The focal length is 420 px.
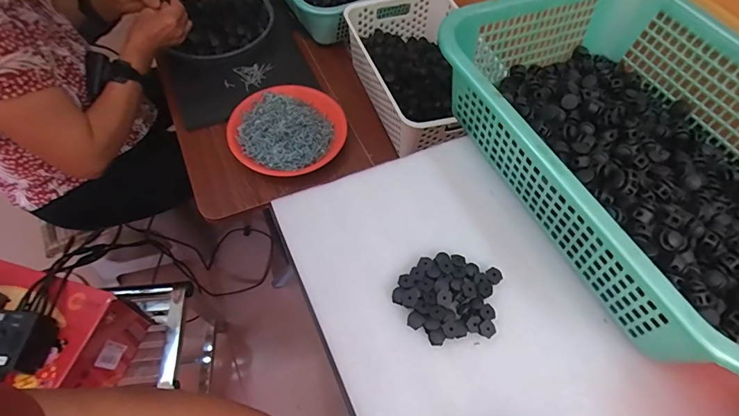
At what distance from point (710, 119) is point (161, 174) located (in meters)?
0.939

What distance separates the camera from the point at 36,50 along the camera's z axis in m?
0.580

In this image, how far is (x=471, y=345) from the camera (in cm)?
34.2

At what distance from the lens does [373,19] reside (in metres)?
0.807

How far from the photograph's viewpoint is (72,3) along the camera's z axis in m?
0.751

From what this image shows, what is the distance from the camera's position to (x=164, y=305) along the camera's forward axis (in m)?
0.797

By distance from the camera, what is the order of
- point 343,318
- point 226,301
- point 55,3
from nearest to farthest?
1. point 343,318
2. point 55,3
3. point 226,301

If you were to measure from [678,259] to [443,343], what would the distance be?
0.634 feet

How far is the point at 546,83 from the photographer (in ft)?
1.554

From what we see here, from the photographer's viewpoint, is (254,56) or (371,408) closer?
(371,408)

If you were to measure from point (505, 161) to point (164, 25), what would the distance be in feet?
2.120

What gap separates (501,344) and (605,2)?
412mm

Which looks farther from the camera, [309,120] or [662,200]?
[309,120]

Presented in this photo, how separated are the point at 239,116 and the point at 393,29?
355 mm

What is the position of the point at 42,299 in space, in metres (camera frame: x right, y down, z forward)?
(-0.502, 0.140, 0.643)

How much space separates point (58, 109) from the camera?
59.5 cm

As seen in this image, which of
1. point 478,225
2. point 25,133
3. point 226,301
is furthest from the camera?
point 226,301

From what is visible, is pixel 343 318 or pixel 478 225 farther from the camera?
pixel 478 225

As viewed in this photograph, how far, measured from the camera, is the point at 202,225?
1.078m

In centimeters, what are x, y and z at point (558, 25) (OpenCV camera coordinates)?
(22.0, -21.2, 48.8)

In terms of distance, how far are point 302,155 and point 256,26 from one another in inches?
13.96

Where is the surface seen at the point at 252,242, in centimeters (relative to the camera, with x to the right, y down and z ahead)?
(-33.5, 9.8, 120.1)

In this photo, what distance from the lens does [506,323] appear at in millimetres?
348
